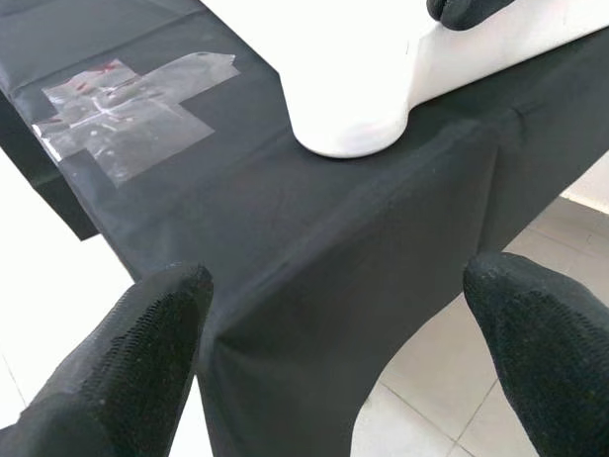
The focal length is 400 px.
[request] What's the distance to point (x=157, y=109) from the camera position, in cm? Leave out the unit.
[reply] 29.3
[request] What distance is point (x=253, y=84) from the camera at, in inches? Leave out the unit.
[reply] 11.3
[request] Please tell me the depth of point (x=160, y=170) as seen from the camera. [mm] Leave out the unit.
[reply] 243
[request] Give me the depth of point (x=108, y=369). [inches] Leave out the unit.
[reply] 2.4
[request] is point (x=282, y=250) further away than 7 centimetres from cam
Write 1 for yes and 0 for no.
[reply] 1
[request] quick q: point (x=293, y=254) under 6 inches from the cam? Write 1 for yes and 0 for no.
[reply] 0
